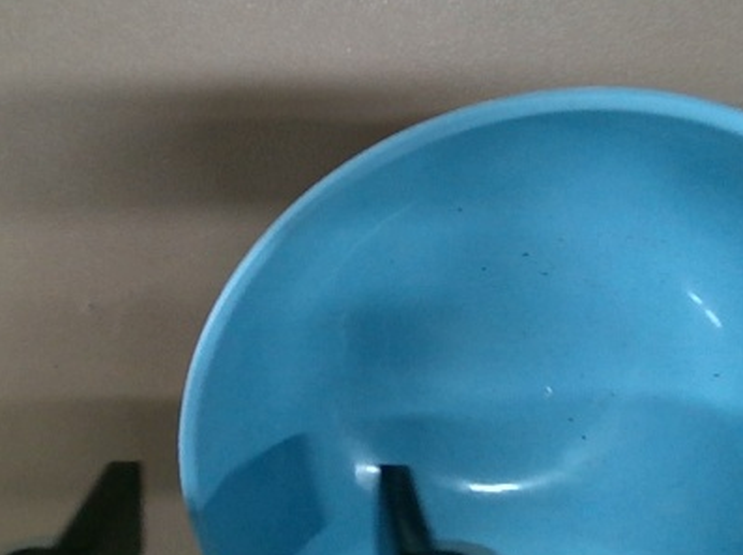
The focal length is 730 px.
* **lateral gap to the blue bowl at 560,370:** Right: 7 cm.
